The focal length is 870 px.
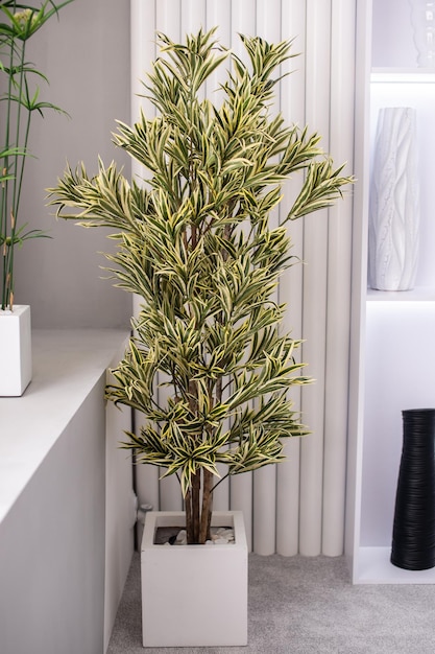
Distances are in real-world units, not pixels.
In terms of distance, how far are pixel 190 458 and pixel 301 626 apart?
62 centimetres

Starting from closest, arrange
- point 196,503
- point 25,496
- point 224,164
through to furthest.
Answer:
point 25,496 < point 224,164 < point 196,503

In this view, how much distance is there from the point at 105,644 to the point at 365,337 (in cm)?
110

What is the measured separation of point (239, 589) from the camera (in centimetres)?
221

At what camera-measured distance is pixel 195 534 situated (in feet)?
7.44

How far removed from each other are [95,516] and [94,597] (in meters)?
0.18

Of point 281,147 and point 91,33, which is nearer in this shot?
point 281,147

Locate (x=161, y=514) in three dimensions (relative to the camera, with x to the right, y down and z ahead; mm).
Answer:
(-158, 526, 2447)

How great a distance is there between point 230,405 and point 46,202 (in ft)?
3.32

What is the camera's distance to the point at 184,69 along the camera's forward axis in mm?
2029

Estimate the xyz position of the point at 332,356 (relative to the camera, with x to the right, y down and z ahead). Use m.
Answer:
(0.35, 0.09, 2.63)

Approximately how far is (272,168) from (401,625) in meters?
1.25

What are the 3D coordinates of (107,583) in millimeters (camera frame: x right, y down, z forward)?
(-276, 646, 2195)

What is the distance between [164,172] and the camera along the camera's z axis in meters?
1.98

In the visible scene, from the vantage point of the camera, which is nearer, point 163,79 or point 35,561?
point 35,561

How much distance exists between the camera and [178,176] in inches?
79.2

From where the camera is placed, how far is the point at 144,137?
1.98 m

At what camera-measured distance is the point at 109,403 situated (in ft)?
7.38

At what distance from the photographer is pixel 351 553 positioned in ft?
8.55

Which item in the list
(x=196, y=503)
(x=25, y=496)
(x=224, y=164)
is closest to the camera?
(x=25, y=496)

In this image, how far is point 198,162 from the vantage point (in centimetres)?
201

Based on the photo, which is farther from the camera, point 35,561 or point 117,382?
point 117,382

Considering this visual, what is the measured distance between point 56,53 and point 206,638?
5.67 ft
